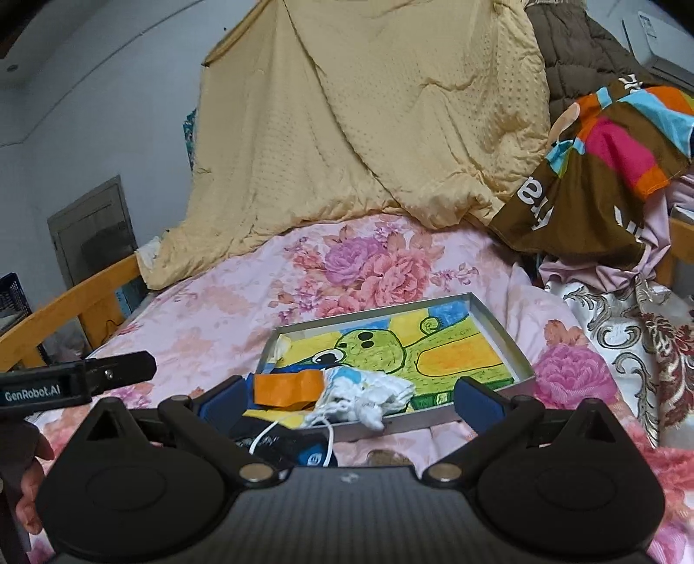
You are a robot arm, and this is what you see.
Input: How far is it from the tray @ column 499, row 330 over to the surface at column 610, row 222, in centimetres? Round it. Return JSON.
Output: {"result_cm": 24}
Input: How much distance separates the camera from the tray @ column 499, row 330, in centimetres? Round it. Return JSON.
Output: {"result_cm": 42}
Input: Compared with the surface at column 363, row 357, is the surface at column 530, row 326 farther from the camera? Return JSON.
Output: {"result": false}
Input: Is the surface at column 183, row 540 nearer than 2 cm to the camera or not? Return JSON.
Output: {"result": false}
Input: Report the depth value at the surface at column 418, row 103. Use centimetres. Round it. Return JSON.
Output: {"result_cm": 81}
